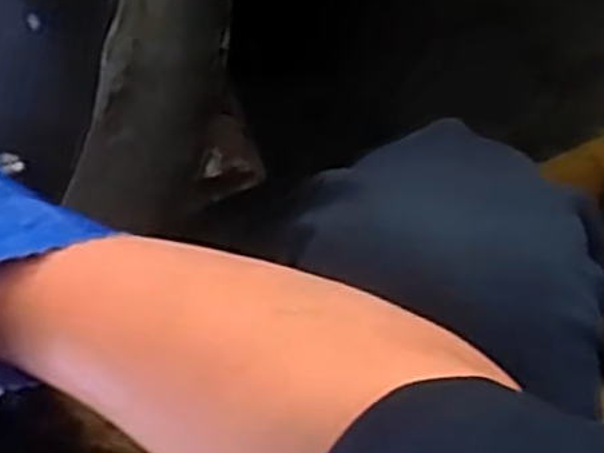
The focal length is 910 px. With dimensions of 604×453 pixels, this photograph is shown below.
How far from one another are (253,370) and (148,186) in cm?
28.3

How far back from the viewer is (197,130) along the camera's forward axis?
607mm

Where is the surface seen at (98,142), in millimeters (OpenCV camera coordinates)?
(-92, -37, 447)

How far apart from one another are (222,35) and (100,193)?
19.4cm

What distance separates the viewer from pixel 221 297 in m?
0.29

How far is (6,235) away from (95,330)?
0.05 metres

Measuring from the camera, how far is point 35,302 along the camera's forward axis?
326 mm

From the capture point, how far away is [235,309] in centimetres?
28.6

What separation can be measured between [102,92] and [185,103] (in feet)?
0.40

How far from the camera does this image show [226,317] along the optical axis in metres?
0.28

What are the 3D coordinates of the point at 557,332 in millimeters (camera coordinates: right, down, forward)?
(89, 37, 304)

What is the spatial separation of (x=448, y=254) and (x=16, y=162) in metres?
0.31

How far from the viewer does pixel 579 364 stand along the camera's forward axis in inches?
11.99

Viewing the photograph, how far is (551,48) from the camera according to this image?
32.07 inches

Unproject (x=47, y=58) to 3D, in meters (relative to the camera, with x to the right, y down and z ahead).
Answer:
(-0.135, -0.088, 0.531)

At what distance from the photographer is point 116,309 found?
311 millimetres

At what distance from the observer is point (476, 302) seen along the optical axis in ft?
0.96
